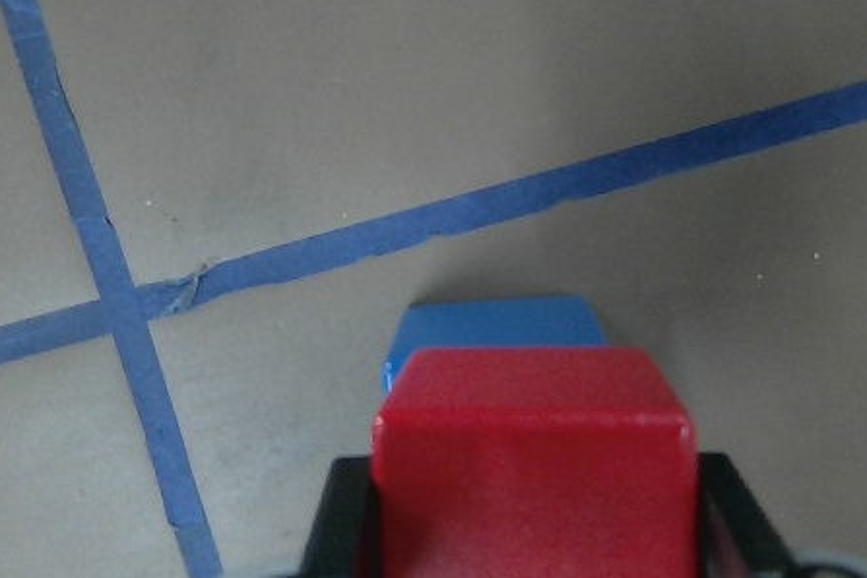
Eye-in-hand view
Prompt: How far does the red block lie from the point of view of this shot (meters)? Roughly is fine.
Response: 0.15 m.

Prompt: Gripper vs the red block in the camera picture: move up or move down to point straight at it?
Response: Up.

